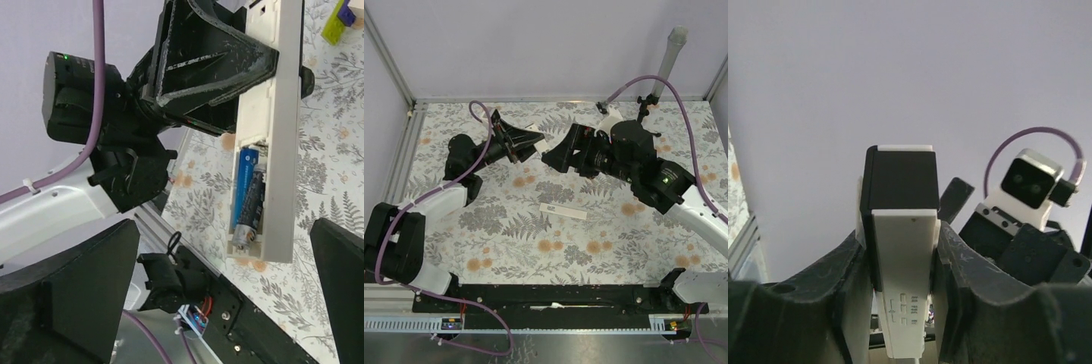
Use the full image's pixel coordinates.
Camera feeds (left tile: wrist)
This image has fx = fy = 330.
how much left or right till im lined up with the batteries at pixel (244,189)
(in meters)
0.010 m to the right
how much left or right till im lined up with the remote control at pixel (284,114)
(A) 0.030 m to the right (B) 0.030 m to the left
A
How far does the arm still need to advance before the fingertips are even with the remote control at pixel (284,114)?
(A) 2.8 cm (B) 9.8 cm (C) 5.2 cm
C
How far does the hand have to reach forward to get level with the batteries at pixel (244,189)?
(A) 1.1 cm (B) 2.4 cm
B
